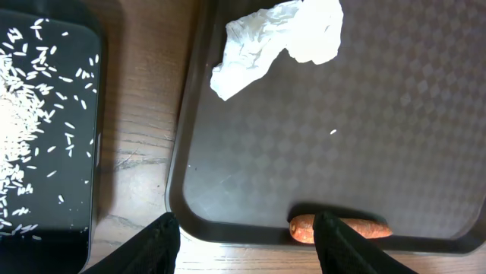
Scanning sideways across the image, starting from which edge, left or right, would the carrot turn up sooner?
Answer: right
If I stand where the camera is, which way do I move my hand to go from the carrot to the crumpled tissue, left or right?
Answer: left
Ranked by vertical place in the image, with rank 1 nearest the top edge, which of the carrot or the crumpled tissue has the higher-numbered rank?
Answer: the carrot
